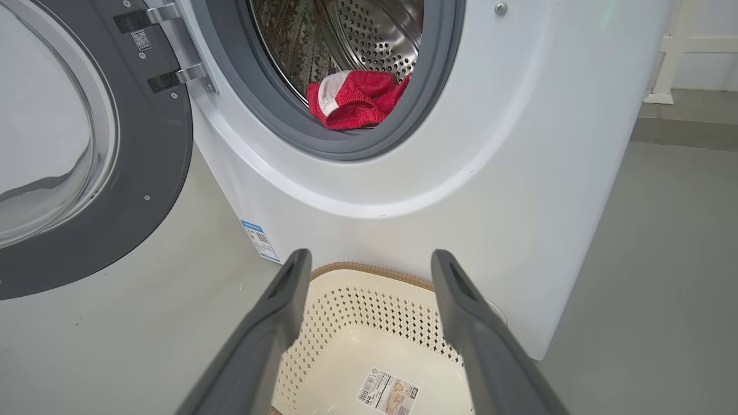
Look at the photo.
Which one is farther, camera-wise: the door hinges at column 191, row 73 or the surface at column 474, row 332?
the door hinges at column 191, row 73
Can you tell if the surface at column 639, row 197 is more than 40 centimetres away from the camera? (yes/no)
yes
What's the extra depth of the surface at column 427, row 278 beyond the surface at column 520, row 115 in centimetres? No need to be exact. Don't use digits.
nineteen centimetres
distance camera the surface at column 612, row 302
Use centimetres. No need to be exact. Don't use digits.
forty-nine centimetres
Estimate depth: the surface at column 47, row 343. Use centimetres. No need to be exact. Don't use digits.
sixty-two centimetres
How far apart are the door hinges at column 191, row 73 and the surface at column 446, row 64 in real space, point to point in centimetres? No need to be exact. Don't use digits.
thirty-five centimetres
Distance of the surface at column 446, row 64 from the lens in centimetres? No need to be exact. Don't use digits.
twenty-six centimetres
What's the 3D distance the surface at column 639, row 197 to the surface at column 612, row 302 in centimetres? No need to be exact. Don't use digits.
thirty-one centimetres
